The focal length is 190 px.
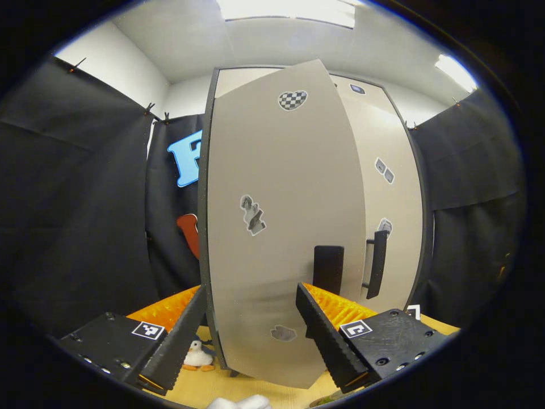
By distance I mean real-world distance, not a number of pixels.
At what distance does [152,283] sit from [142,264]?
14.2 cm

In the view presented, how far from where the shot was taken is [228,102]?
12.22 inches

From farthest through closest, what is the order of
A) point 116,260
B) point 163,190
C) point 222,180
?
point 163,190
point 116,260
point 222,180

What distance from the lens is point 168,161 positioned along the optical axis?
863mm

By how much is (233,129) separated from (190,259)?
0.814 metres

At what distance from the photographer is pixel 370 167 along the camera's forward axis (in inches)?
11.98

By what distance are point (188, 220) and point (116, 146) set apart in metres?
0.569

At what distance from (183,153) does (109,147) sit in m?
0.420

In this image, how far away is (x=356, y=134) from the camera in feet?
1.016

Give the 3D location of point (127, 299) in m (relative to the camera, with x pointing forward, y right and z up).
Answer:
(0.519, -0.648, -0.505)

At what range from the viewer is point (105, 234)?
50.1 cm

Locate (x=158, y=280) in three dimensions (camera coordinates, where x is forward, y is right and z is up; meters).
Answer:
(0.756, -0.599, -0.469)

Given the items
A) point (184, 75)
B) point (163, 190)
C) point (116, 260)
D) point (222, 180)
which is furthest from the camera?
point (184, 75)

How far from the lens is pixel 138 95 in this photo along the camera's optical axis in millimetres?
894

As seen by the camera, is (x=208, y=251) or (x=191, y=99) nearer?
(x=208, y=251)

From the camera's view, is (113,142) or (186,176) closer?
(113,142)

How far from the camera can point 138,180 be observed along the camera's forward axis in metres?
0.717

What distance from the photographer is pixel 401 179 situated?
31.9cm

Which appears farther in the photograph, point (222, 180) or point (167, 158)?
point (167, 158)

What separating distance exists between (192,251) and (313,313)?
89.5 cm

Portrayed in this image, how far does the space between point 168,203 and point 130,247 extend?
33.7 centimetres

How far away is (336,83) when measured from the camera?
0.360 metres

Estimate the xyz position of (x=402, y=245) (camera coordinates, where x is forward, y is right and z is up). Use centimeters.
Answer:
(30.3, 27.8, -9.5)
